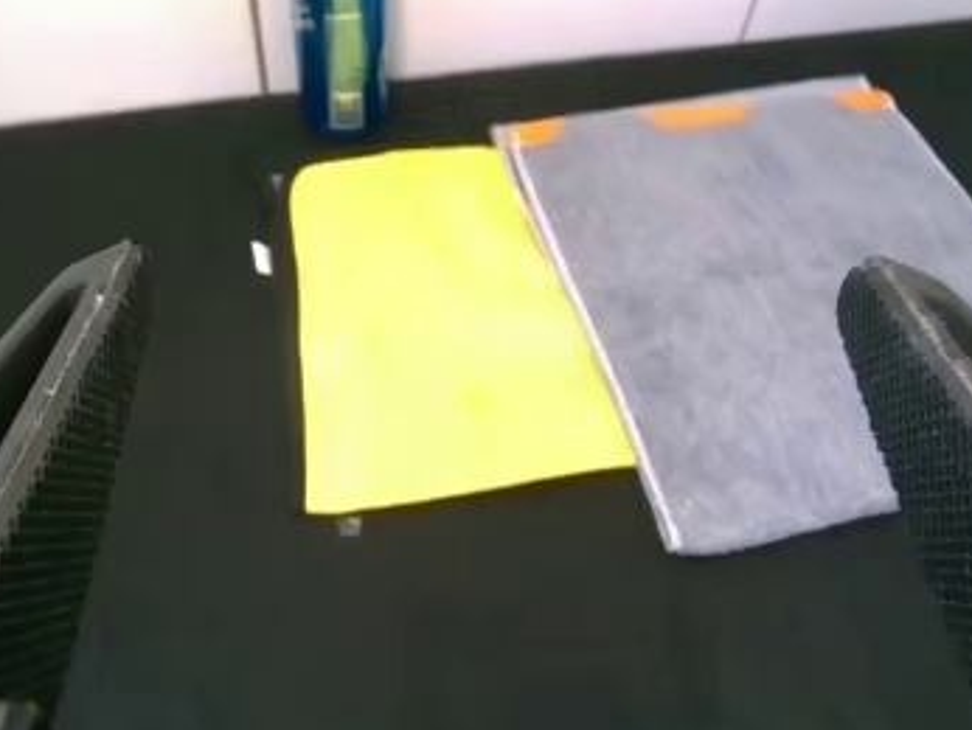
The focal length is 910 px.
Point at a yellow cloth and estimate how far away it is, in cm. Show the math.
Location: (459, 394)
Opposite edges: (300, 344), (569, 300)
Size in the image = √((569 − 300)² + (344 − 300)²) = 273 px
Actual size ≈ 17.9 cm
Depth = focal length × actual size / size in the image = 910 × 17.9 / 273 = 59.7 cm
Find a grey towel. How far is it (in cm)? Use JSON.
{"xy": [706, 223], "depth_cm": 63.4}
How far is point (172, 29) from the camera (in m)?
0.64
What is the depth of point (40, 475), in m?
0.09
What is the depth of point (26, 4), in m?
0.60
